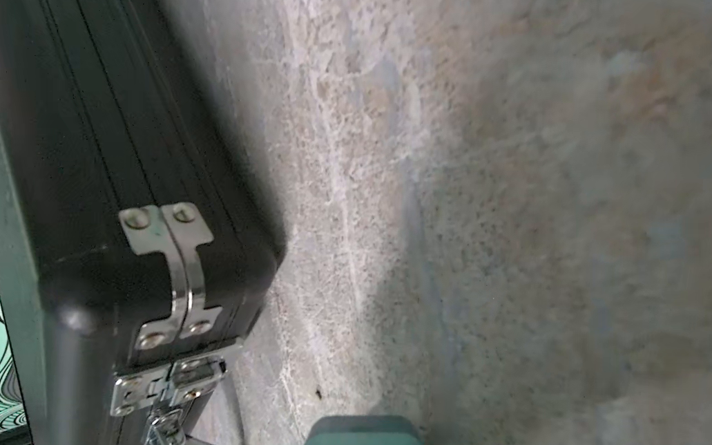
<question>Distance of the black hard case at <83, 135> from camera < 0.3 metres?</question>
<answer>yes</answer>
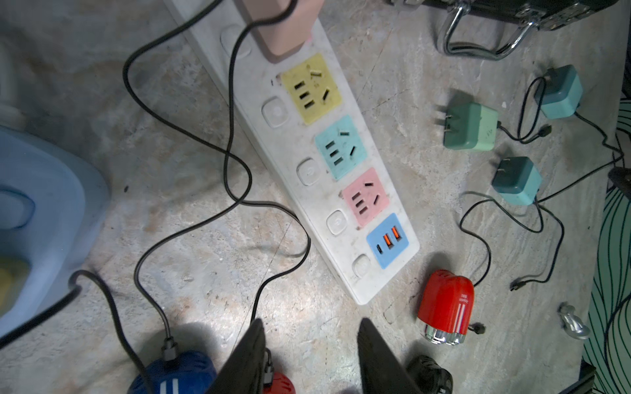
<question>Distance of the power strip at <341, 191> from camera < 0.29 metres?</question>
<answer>yes</answer>
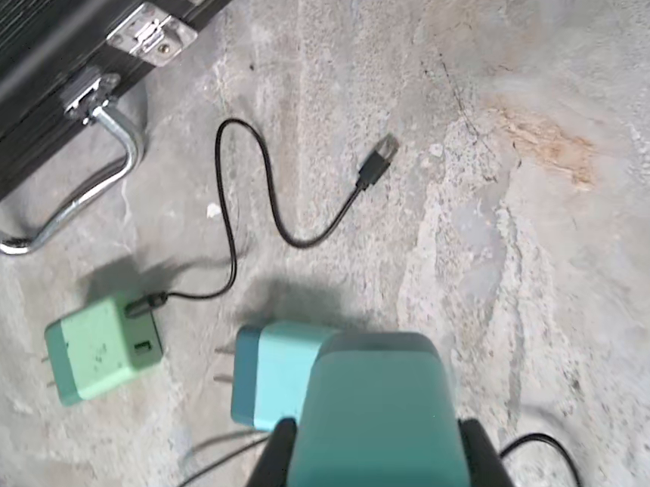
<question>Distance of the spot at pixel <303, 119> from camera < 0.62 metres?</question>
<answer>yes</answer>
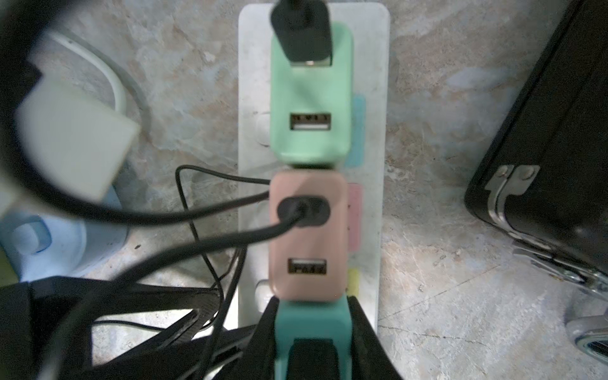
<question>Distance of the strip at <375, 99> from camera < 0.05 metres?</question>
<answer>no</answer>
